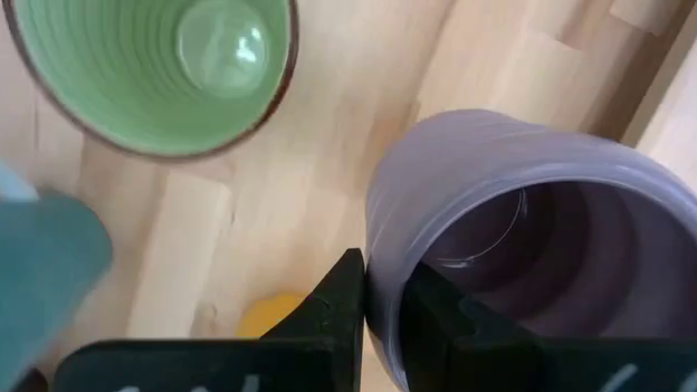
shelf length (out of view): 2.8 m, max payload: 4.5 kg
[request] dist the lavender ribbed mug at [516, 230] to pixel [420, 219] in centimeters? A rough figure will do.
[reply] 9 cm
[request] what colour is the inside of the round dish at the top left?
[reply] It's green.
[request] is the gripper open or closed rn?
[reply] Closed on a cup's rim
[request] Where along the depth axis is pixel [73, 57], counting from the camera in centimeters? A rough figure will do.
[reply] 13 cm
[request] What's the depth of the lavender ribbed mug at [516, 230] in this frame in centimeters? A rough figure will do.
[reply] 16 cm
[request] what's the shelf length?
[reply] The shelf is 2.8 m long.
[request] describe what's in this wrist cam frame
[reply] A black gripper is holding a purple cup by its rim over a light wooden surface, with a green bowl-like cup, a teal object and something yellow nearby.
